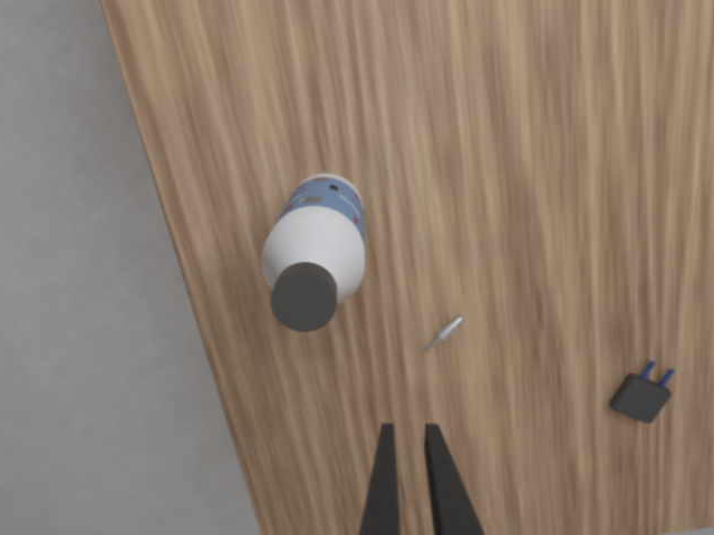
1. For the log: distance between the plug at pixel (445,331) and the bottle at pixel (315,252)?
Roughly 0.200 m.
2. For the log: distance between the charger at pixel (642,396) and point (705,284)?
Roughly 0.104 m.
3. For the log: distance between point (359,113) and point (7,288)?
Roughly 1.119 m.
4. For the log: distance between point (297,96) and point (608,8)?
Roughly 0.219 m.
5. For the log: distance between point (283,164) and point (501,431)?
Roughly 0.296 m.
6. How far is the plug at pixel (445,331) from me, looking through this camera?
Roughly 0.433 m.
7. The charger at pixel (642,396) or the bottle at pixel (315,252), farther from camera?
The charger.
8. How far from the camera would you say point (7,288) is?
Roughly 1.194 m.
